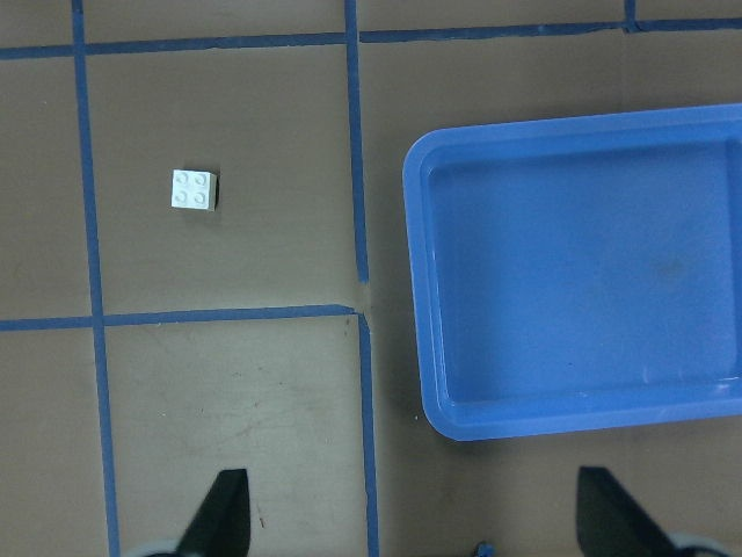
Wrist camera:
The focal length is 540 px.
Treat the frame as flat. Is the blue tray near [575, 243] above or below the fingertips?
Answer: above
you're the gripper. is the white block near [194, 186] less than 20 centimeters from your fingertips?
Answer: no
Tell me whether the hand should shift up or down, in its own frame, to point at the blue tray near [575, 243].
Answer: up
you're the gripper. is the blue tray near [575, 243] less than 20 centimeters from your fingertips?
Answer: no
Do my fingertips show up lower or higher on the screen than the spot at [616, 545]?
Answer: higher
